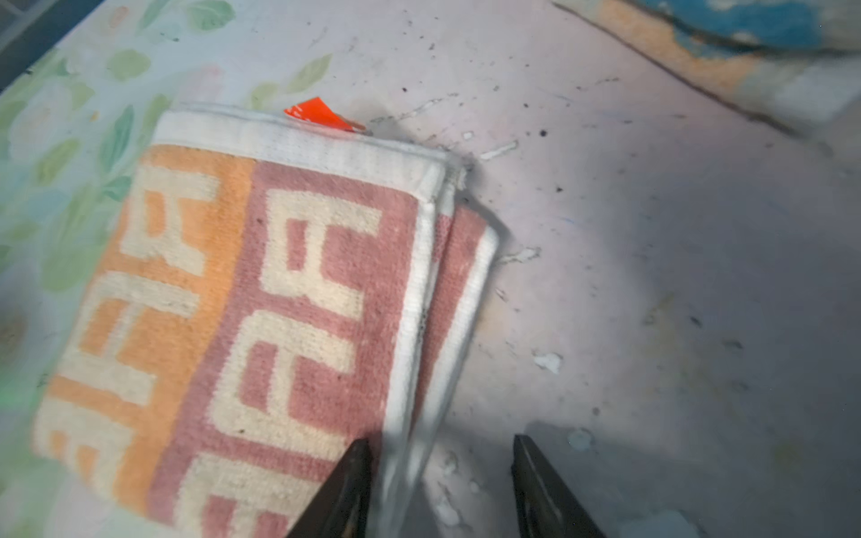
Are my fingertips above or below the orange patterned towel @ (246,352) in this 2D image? below
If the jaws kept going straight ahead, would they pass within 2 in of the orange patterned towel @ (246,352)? no
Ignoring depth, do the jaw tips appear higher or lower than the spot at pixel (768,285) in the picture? lower
